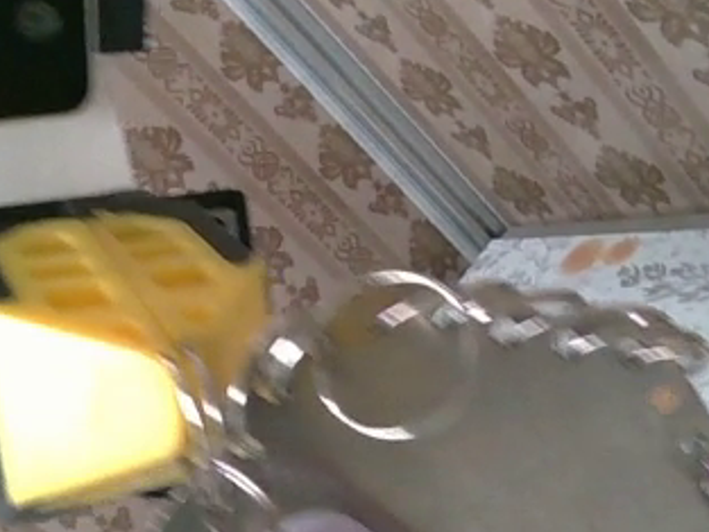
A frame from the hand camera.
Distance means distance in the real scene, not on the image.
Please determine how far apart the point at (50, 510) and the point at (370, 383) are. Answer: about 5.9 centimetres
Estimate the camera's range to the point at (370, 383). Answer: about 13.1 centimetres
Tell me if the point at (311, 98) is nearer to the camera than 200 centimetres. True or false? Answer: true
